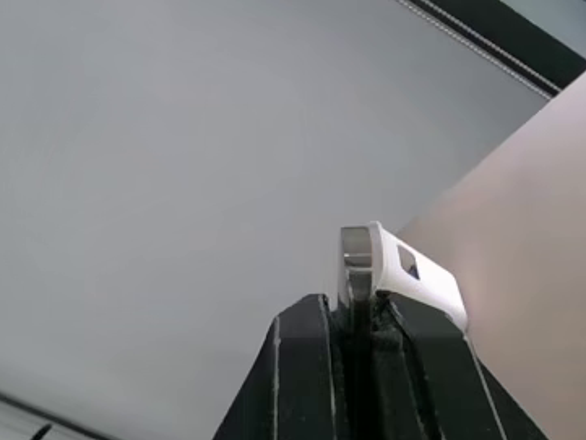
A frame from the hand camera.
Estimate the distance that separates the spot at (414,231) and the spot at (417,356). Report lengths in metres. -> 0.631
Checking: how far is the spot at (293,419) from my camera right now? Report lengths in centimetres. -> 6.2
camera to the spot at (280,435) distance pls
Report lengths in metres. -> 0.060
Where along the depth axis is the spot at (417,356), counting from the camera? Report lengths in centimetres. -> 7.2
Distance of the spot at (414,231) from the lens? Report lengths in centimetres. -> 69.2
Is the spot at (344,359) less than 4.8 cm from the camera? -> no
